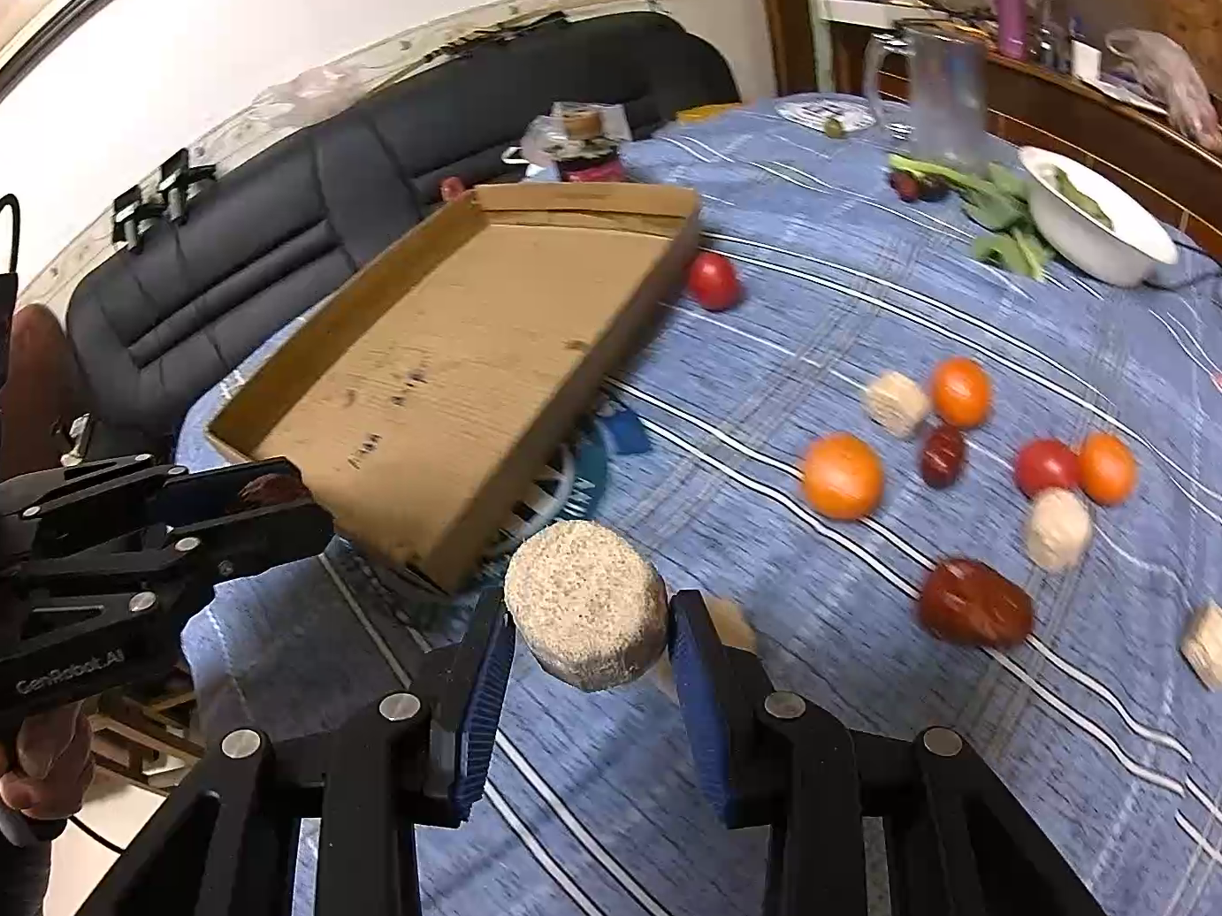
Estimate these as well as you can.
Give a pixel on a black sofa, and its distance along the optical axis in inches. (291, 226), 39.1 inches
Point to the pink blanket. No pink blanket in view
Locate a date with one point. (269, 489)
will need to grip the round beige puffed cake at pixel (587, 606), how wide is it
[inches] Digits only. 1.2
